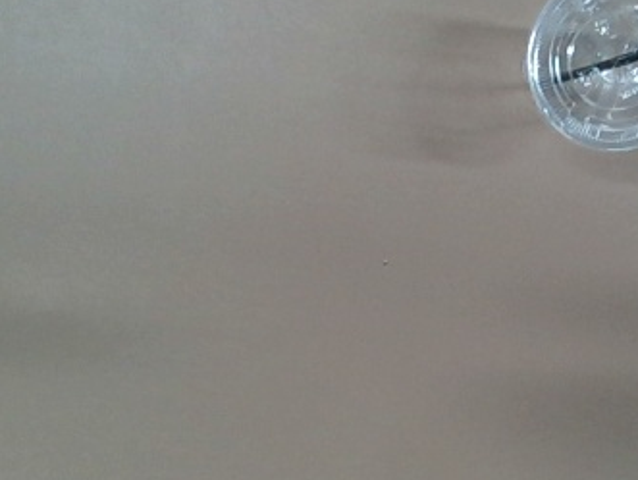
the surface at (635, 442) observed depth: 0.56 meters.
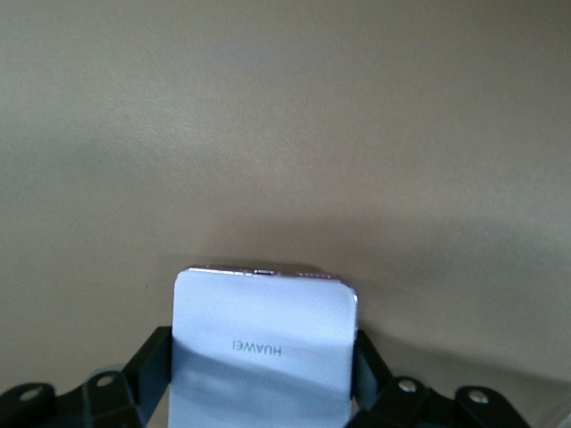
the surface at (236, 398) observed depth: 0.13 meters.
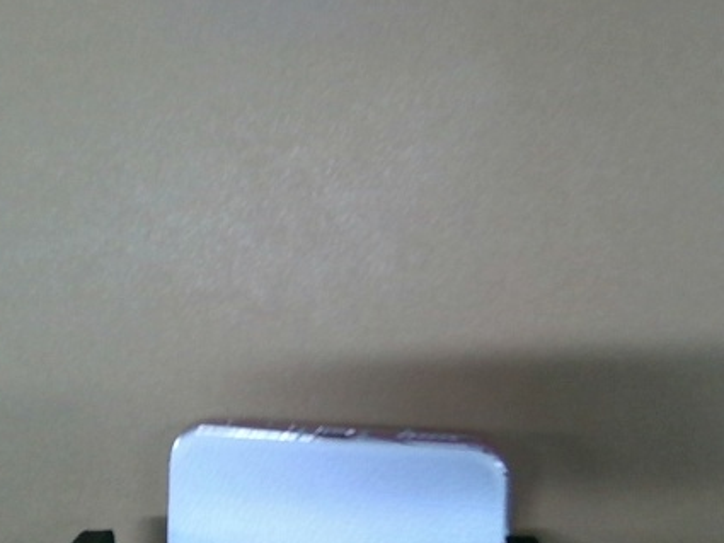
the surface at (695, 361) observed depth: 0.14 meters.
